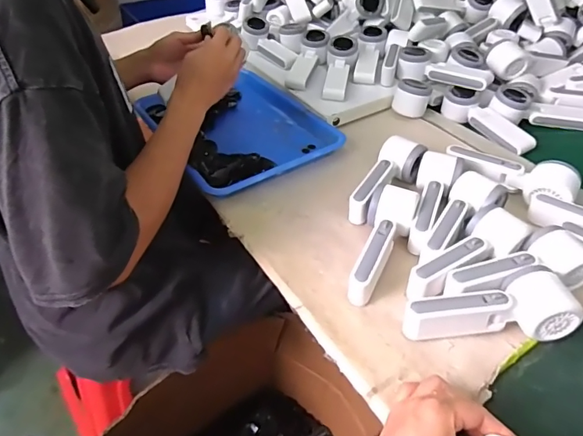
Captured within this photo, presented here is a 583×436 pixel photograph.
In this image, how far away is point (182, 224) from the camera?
923mm

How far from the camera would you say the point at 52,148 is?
38.3 cm

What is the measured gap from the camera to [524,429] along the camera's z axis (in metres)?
0.442

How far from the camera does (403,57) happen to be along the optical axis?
83.3 cm

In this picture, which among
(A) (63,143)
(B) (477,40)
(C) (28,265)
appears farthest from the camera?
(B) (477,40)

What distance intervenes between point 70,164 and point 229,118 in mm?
460

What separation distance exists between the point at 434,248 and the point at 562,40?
0.637 metres

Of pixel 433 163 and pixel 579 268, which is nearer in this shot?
pixel 579 268

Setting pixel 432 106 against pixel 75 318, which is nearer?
pixel 75 318

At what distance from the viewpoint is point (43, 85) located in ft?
1.183

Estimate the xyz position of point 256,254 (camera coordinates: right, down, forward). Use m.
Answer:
(-0.044, 0.043, 0.573)

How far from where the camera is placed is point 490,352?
486 mm

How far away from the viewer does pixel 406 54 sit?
2.734ft

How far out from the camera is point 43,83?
0.360m

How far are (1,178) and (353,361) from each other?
37.8 cm

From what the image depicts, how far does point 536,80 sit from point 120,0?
214.5 cm

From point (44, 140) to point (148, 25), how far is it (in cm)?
80.0

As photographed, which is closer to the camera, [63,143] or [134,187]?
[63,143]

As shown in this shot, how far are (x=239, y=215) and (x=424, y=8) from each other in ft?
2.113

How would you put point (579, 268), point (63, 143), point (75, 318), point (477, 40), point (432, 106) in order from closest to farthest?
point (63, 143)
point (579, 268)
point (75, 318)
point (432, 106)
point (477, 40)

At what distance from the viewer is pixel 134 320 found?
0.640 m

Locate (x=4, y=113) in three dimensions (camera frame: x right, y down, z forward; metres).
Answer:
(-0.242, -0.088, 0.360)

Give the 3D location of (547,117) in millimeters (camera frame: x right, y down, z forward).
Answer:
(439, -176, 792)
